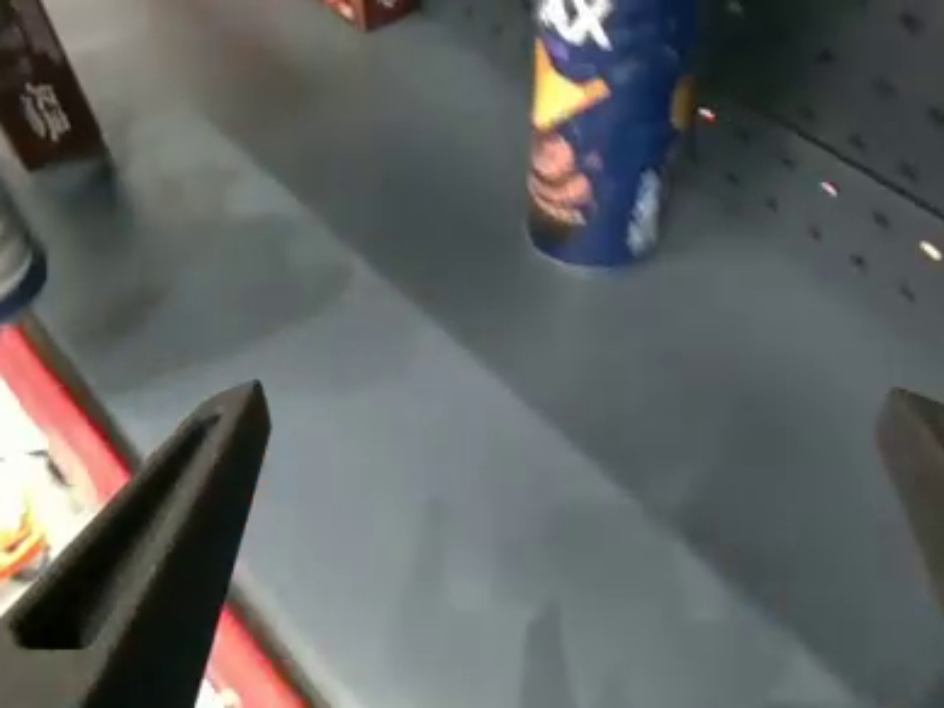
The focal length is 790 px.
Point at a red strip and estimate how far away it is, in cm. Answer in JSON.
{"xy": [110, 461], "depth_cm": 32.2}
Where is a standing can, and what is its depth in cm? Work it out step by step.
Location: (607, 120)
Opposite edges: (532, 129), (678, 133)
Apparent span = √((678 - 532)² + (133 - 129)²) = 146 px
True span ≈ 5.8 cm
Depth = focal length × true span / apparent span = 790 × 5.8 / 146 = 31.4 cm
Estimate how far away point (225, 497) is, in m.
0.10
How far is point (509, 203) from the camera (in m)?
0.41
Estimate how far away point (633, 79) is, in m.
0.28
